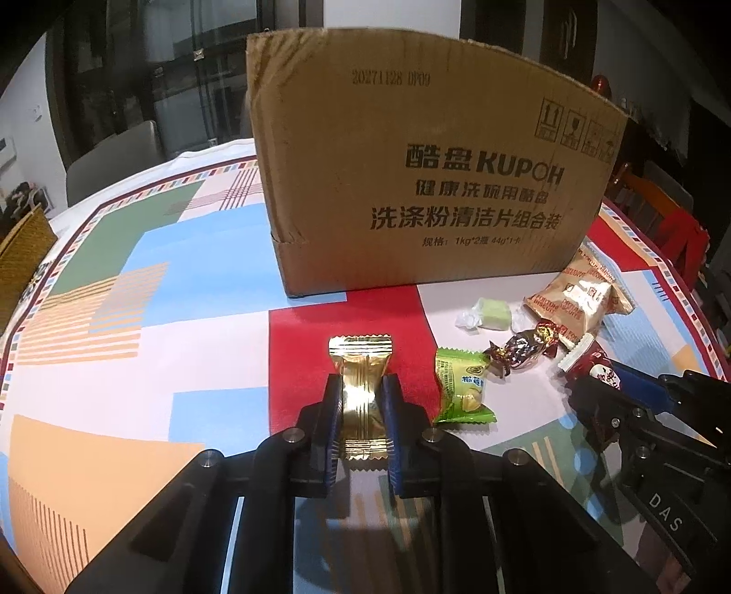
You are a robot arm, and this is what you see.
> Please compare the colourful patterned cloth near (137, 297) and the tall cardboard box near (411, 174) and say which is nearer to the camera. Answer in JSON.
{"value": "tall cardboard box"}
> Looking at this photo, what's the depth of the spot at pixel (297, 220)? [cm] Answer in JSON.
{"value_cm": 13.1}
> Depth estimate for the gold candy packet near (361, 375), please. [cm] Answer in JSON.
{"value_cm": 12.2}
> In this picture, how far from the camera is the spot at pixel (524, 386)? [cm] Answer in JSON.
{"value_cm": 13.9}
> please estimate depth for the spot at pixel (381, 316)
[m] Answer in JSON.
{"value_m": 0.170}
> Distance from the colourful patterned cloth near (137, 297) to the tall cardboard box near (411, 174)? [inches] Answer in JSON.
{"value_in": 8.9}
